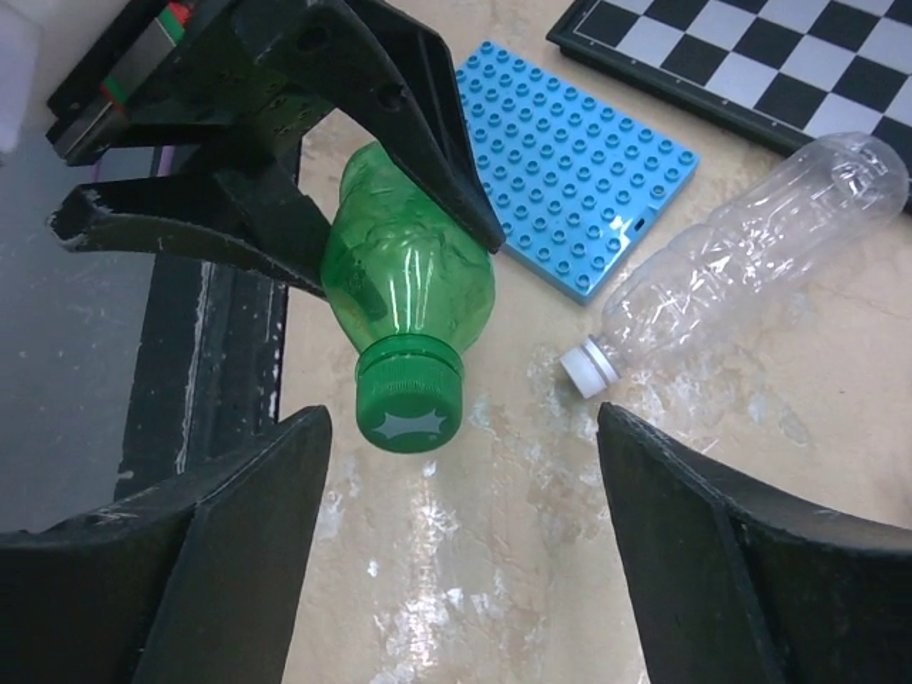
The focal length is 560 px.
Name the object, the chessboard at (x=787, y=71) or the green bottle, that is closer to the gripper's fingertips.
green bottle
Which direction, right or left, would a robot push the green cap at (x=409, y=374) to get it to the chessboard at (x=787, y=71)?
right
With the camera as the reference point, is the green cap at (x=409, y=374) farther or closer than the chessboard at (x=787, y=71)?
closer
